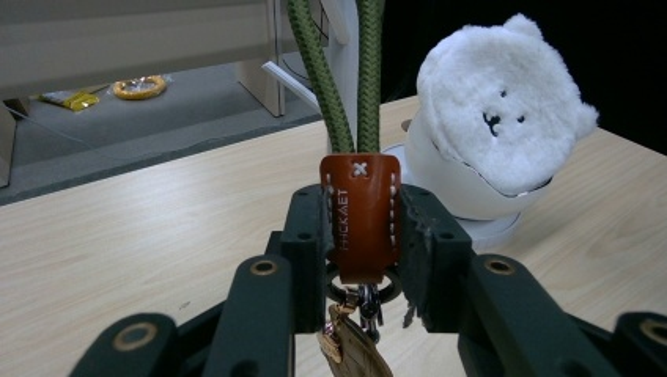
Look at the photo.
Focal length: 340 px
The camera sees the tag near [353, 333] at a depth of 0.09 m.
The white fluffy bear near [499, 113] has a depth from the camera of 0.28 m.
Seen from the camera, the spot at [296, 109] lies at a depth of 1.86 m.
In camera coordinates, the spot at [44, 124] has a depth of 1.61 m.
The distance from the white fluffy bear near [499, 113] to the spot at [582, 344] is 0.27 m.
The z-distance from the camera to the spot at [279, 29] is 1.47 m.
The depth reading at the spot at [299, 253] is 0.07 m.
